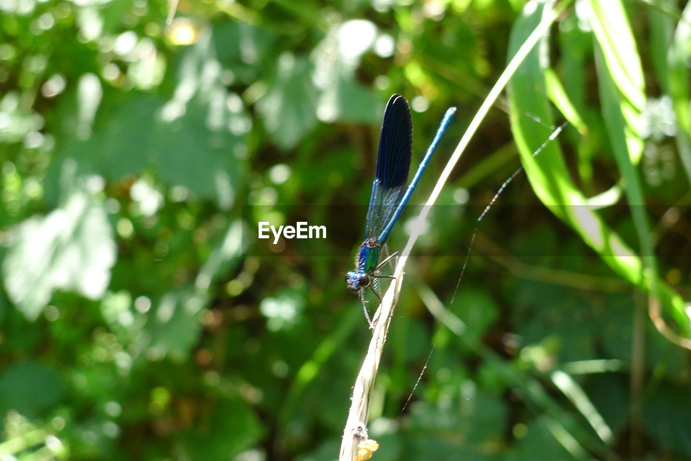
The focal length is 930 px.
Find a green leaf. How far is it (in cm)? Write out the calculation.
Position in the image: (168, 143)
Opposite edges: (67, 147), (244, 147)
Size in the image = 244 - 67 = 177 px
Real size ~ 5.6 cm
Distance from the camera = focal length * real size / size in the image = 930 * 5.6 / 177 = 29.4 cm
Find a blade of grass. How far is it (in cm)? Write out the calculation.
Position in the image: (563, 101)
Opposite edges: (544, 69), (584, 135)
Size in the image = sqrt((584 - 544)**2 + (135 - 69)**2) = 77 px
Real size ~ 1.7 cm
Distance from the camera = focal length * real size / size in the image = 930 * 1.7 / 77 = 20.5 cm
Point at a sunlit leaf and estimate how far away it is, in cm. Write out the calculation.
Position in the image: (289, 101)
Opposite edges: (284, 148), (294, 55)
Size in the image = sqrt((294 - 284)**2 + (148 - 55)**2) = 94 px
Real size ~ 2.9 cm
Distance from the camera = focal length * real size / size in the image = 930 * 2.9 / 94 = 28.7 cm
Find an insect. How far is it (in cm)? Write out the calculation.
Position in the image: (389, 192)
Opposite edges: (370, 325), (406, 101)
Size in the image = sqrt((406 - 370)**2 + (325 - 101)**2) = 227 px
Real size ~ 5.2 cm
Distance from the camera = focal length * real size / size in the image = 930 * 5.2 / 227 = 21.3 cm
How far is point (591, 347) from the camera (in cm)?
30.8
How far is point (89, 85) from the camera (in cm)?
31.8
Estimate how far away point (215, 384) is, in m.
0.317
